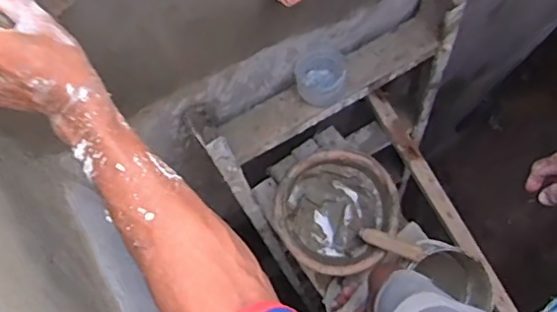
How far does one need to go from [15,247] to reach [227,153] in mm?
468

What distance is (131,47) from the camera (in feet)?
2.15

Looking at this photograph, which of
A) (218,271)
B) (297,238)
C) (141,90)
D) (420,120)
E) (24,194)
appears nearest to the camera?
(218,271)

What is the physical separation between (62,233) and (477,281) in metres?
0.84

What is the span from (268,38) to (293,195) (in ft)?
1.56

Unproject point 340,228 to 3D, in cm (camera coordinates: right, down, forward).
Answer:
(13.7, 16.1, 125.3)

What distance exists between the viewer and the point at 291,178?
119.0 centimetres

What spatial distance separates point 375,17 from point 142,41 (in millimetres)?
515

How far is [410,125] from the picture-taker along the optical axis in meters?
1.44

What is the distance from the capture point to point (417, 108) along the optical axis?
1477 mm

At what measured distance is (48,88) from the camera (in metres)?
0.44

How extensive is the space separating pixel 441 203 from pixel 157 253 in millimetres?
1130

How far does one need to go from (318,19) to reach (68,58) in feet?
1.72

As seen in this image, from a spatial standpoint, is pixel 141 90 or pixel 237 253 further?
pixel 141 90

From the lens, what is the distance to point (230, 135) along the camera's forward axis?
1.01 meters

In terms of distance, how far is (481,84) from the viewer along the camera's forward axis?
7.251ft

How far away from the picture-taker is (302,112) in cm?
103.2

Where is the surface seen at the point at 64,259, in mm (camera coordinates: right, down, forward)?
(-254, 123, 672)

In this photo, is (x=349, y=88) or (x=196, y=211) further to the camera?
(x=349, y=88)

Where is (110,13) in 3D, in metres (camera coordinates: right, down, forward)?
(-0.169, -0.144, 0.570)

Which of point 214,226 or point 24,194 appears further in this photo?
point 24,194

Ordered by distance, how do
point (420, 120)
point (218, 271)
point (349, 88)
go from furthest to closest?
point (420, 120) → point (349, 88) → point (218, 271)

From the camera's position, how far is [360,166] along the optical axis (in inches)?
48.12
